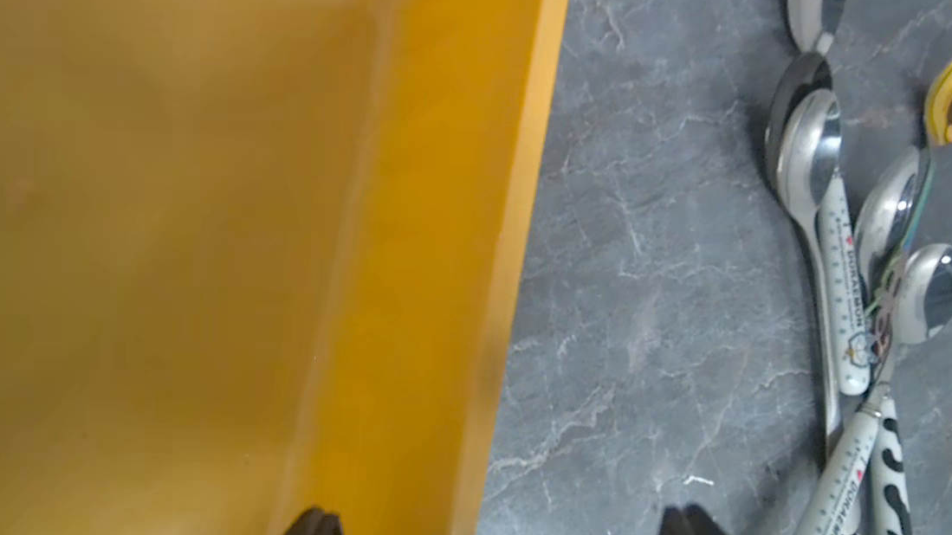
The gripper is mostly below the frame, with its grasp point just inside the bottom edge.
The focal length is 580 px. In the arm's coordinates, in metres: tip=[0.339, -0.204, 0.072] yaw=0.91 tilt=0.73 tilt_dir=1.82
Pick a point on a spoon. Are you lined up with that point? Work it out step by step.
Spoon: pixel (923, 292)
Spot straight below the gripper: (494, 525)
Offset right in the image ≈ 0.246 m
Offset up in the image ≈ 0.027 m
Image right, in the arm's axes = (cos(yaw), sin(yaw)) = (cos(0.91), sin(0.91)) = (0.614, 0.790)
Image up, in the arm's axes = (-sin(yaw), cos(yaw)) = (-0.790, 0.614)
Move = offset right × image right + offset up × image up = 0.246 × (0.614, 0.790) + 0.027 × (-0.790, 0.614) = (0.130, 0.211) m
New position = tip + move = (0.339, -0.204) + (0.130, 0.211) = (0.469, 0.007) m
Distance to move = √(0.130² + 0.211²) = 0.248 m
Lined up (within 0.02 m)? 0.248 ≥ 0.02, so no
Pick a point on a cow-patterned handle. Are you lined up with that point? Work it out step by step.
Cow-patterned handle: pixel (889, 493)
Spot straight below the gripper: (494, 525)
Offset right in the image ≈ 0.216 m
Offset up in the image ≈ -0.050 m, after correcting for the viewing angle (in raw pixels, the point is above the landing spot)
Image right, in the arm's axes = (cos(yaw), sin(yaw)) = (cos(0.91), sin(0.91)) = (0.614, 0.790)
Image up, in the arm's axes = (-sin(yaw), cos(yaw)) = (-0.790, 0.614)
Move = offset right × image right + offset up × image up = 0.216 × (0.614, 0.790) + (-0.050) × (-0.790, 0.614) = (0.172, 0.140) m
New position = tip + move = (0.339, -0.204) + (0.172, 0.140) = (0.511, -0.064) m
Distance to move = √(0.172² + 0.140²) = 0.222 m
Lined up (within 0.02 m)? 0.222 ≥ 0.02, so no
